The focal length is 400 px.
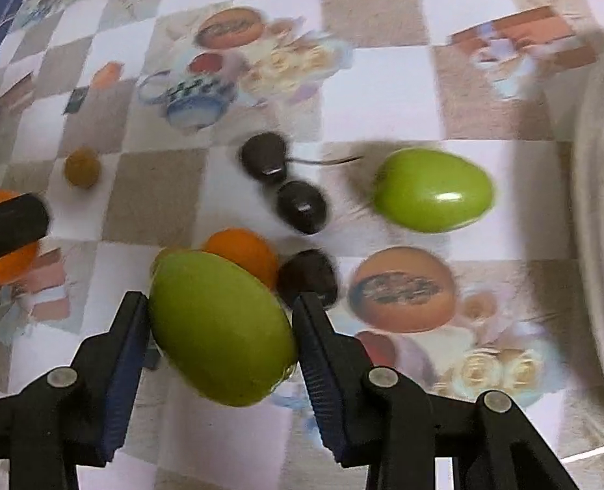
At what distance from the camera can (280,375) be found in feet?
0.344

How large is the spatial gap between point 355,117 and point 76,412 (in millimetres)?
191

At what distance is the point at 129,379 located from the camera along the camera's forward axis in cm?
8.3

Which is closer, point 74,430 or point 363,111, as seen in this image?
point 74,430

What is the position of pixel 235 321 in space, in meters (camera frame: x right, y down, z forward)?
(-0.017, 0.020, 0.101)

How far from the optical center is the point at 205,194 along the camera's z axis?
0.218 meters

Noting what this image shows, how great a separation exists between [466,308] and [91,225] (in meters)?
0.223

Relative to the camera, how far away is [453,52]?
20.3 centimetres

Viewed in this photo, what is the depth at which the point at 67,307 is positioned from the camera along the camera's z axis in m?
0.220

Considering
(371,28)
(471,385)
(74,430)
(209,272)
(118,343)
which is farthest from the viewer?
(371,28)

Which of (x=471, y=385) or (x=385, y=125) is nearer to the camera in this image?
(x=471, y=385)

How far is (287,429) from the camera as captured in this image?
0.177 m

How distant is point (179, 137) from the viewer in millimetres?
231

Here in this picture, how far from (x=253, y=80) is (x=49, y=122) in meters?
0.181

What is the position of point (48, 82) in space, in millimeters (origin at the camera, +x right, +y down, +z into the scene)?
(-221, -143, 280)

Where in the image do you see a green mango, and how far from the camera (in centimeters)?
(223, 329), 10.0 centimeters

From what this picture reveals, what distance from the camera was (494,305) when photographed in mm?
171

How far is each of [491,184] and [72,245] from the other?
245mm
